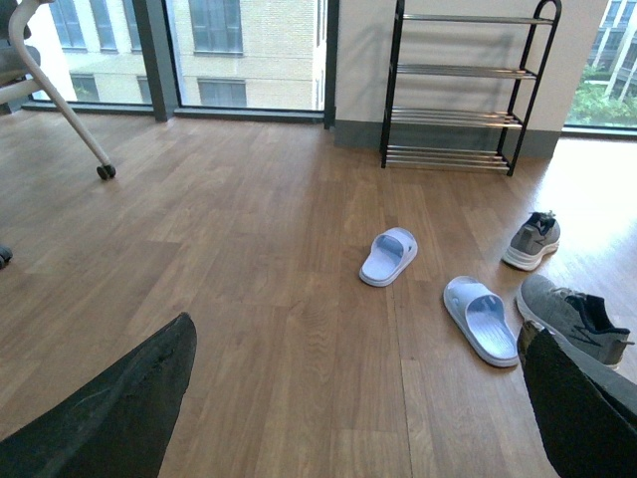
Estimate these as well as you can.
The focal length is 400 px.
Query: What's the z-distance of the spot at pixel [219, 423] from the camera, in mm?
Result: approximately 625 millimeters
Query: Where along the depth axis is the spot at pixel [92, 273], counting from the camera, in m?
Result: approximately 0.961 meters
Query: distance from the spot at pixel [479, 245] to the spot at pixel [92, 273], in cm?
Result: approximately 99.7 centimeters
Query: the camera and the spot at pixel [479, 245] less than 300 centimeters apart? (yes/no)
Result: yes
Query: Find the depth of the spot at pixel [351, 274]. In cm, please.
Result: approximately 96.0 centimeters
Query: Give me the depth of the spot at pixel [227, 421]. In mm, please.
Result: approximately 629 millimeters
